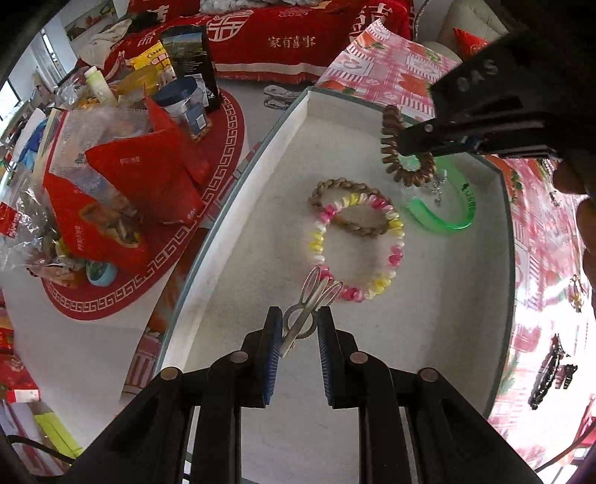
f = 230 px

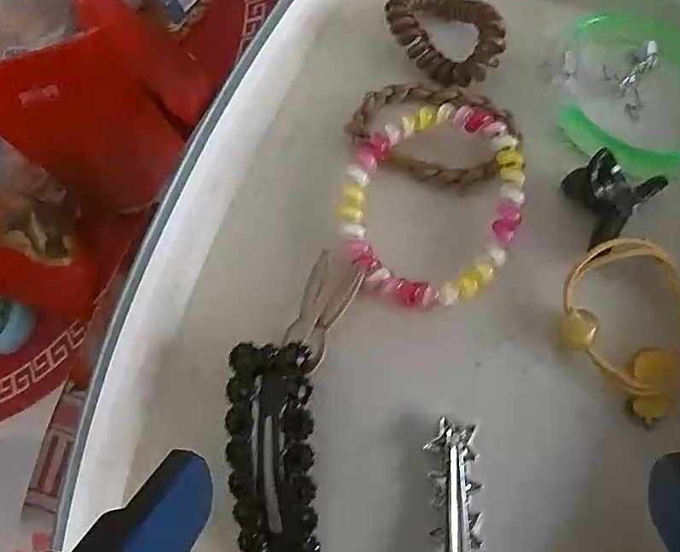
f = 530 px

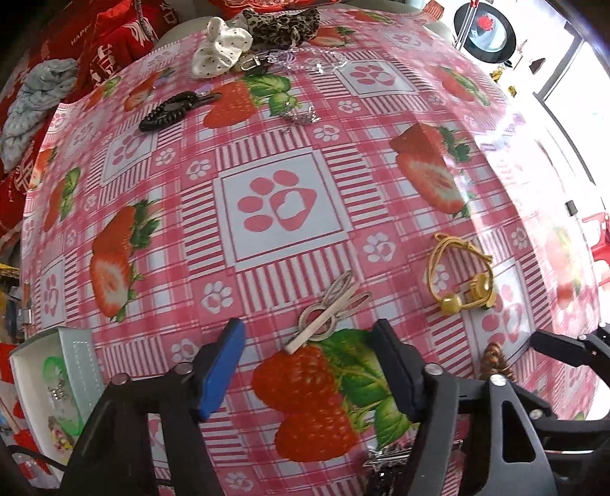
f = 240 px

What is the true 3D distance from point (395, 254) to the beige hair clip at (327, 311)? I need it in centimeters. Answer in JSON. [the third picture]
{"result_cm": 5.2}
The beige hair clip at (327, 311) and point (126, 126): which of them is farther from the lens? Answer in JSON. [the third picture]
{"result": "point (126, 126)"}
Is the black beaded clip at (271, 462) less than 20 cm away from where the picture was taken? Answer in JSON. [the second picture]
{"result": true}
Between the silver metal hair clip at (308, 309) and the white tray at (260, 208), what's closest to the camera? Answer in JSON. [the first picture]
{"result": "silver metal hair clip"}
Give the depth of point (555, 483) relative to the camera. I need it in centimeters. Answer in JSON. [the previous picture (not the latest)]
{"result_cm": 14.6}
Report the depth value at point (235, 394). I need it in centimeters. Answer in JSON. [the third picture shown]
{"result_cm": 11.4}
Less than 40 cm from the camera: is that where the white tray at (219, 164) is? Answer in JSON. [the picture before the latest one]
{"result": true}
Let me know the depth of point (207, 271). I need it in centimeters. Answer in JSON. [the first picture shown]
{"result_cm": 12.7}
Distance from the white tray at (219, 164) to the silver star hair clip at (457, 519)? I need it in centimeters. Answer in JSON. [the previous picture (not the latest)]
{"result_cm": 14.6}
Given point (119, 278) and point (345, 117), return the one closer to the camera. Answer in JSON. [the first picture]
{"result": "point (345, 117)"}
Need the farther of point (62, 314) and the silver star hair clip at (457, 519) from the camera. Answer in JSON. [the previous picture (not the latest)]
{"result": "point (62, 314)"}
